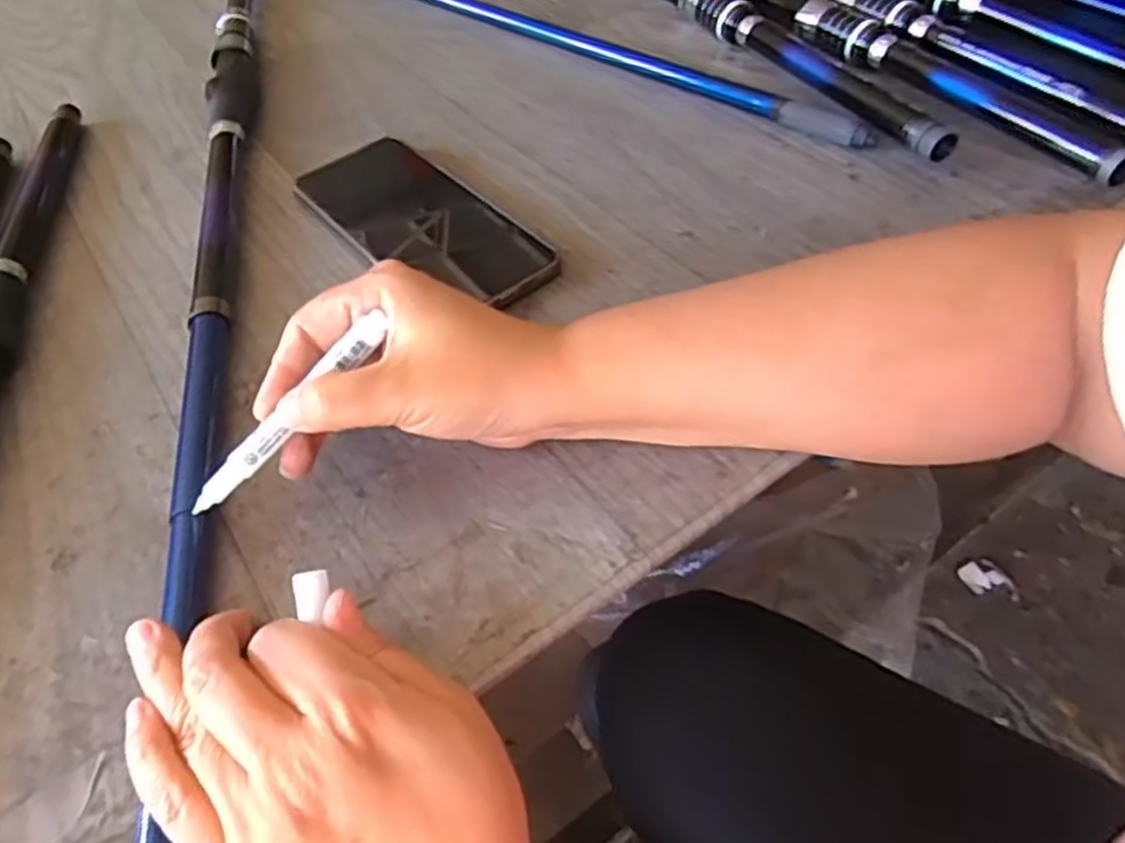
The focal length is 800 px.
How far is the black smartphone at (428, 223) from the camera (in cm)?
44.0
